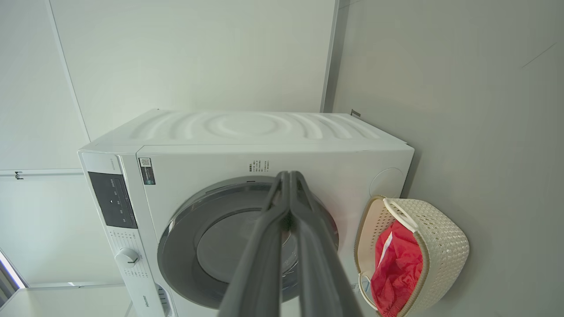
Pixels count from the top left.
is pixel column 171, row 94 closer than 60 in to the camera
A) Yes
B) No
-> A) Yes
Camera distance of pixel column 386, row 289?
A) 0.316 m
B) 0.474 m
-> B) 0.474 m
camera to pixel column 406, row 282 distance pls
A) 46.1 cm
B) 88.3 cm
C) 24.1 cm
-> A) 46.1 cm
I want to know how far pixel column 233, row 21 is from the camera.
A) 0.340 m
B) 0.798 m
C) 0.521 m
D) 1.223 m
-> B) 0.798 m
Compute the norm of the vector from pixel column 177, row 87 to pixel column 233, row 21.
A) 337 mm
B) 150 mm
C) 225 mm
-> A) 337 mm
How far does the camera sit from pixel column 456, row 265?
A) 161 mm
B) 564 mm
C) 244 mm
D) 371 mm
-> D) 371 mm
